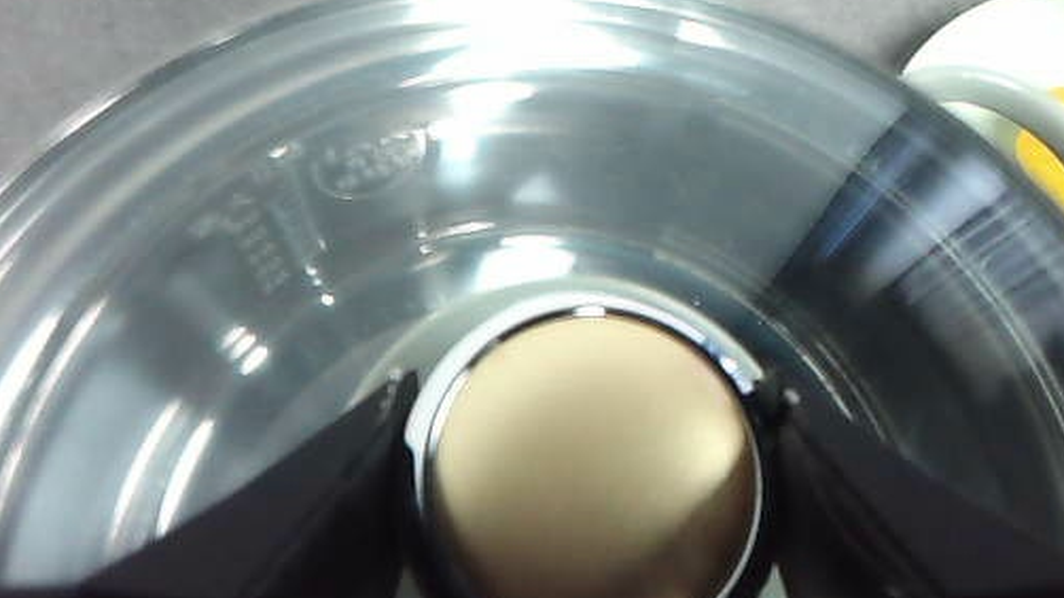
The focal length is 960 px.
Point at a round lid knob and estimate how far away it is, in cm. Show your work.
Location: (598, 497)
Edge pixels: (433, 483), (757, 483)
Size in pixels = 757 - 433 = 324 px
Real size: about 3.7 cm
Depth = focal length * real size / size in pixels = 960 * 3.7 / 324 = 11.0 cm
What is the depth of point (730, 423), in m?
0.112
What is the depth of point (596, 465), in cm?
11.0
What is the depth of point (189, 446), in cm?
20.8
